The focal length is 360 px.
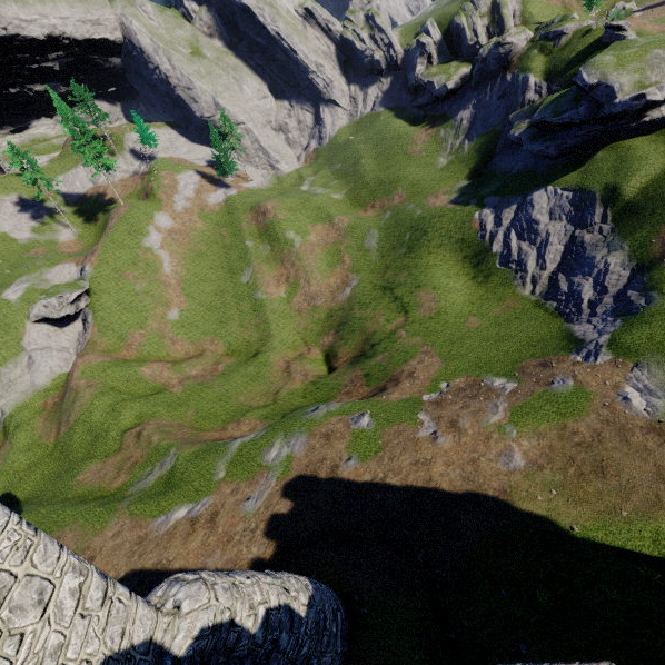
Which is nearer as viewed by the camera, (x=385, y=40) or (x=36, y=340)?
(x=36, y=340)

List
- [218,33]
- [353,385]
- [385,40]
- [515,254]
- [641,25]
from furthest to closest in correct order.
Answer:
[218,33], [385,40], [641,25], [515,254], [353,385]

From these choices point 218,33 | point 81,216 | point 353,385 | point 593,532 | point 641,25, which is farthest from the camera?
point 218,33

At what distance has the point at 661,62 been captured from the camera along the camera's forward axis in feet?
102

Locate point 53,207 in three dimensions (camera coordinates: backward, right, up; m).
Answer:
(-57.28, -44.79, 20.14)

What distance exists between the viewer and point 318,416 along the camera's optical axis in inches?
1093

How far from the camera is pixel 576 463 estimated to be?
18640 millimetres

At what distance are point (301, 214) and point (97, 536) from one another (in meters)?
47.7

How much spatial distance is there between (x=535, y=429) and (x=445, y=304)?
1948cm

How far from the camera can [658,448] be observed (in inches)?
692

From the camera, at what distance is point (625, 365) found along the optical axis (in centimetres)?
2265

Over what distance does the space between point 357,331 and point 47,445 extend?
34209 millimetres

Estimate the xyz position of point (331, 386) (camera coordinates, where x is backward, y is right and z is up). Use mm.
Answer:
(-36443, -42, -5512)

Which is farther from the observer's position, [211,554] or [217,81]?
[217,81]

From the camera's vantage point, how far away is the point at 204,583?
968 cm

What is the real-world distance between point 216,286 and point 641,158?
165ft

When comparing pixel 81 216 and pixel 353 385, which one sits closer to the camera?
pixel 353 385

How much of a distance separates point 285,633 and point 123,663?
16.9 feet

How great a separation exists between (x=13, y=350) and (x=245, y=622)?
4858cm

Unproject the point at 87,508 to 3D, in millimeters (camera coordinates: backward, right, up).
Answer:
(-26681, -18271, -13136)

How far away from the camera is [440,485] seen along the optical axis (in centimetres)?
1999

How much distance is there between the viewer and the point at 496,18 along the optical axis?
5600 cm

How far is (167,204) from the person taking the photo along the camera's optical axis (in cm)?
5890
